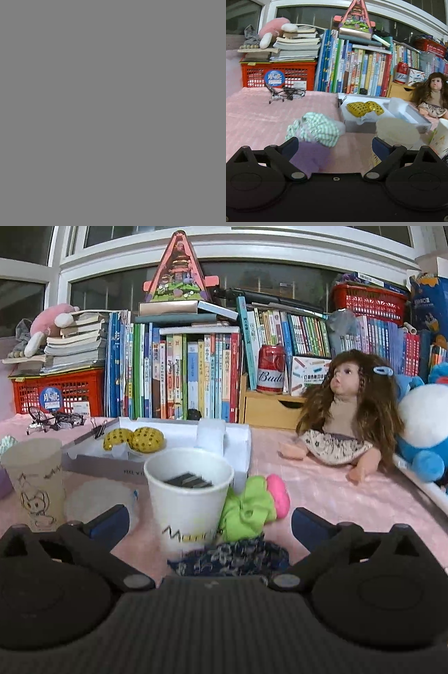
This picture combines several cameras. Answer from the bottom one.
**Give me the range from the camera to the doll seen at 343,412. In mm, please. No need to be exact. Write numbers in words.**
Four hundred thirty-one millimetres.

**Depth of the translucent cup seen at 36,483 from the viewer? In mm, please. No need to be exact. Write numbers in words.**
Two hundred four millimetres.

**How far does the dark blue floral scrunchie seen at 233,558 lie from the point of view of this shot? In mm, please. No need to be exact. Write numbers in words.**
One hundred ninety-two millimetres.

